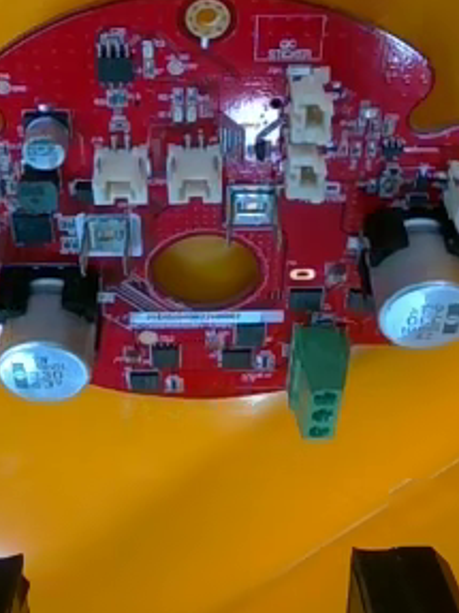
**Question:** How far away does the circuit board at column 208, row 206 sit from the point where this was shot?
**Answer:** The depth is 13.4cm.

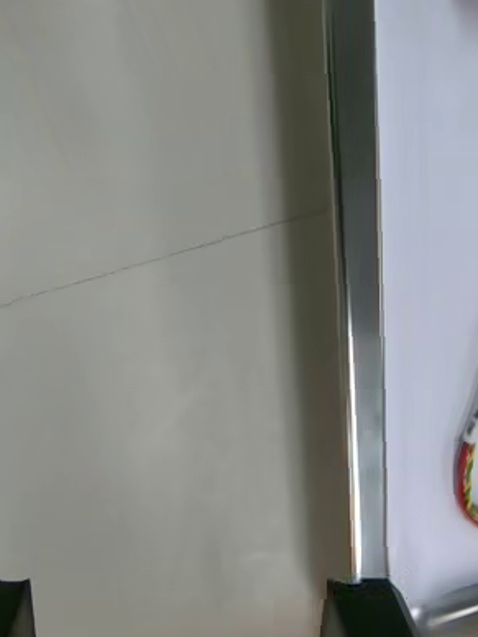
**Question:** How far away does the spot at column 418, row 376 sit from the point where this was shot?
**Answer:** The depth is 22.0cm.

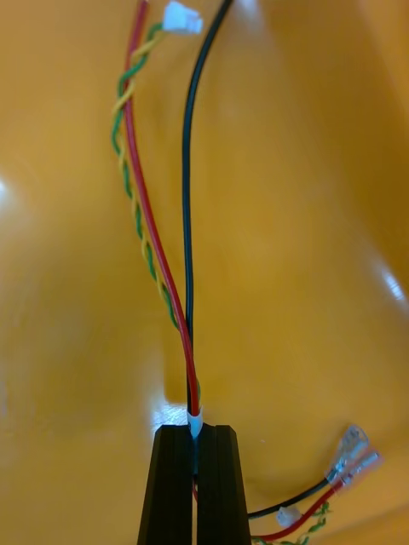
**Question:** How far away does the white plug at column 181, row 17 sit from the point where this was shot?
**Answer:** The depth is 7.4cm.

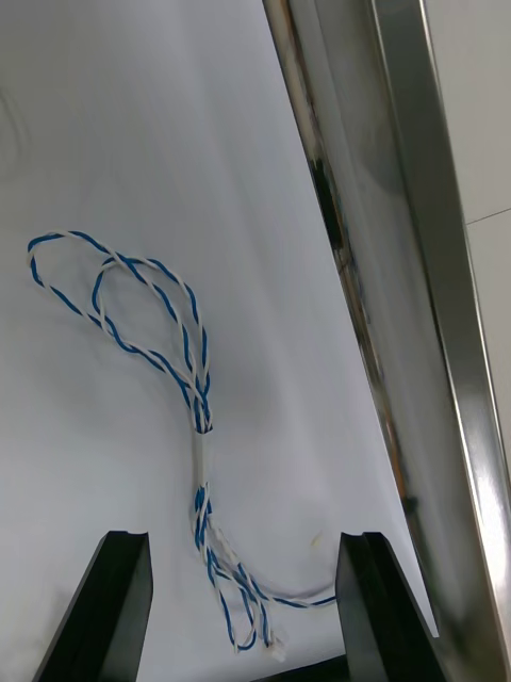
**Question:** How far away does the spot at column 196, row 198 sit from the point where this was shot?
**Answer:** The depth is 12.0cm.

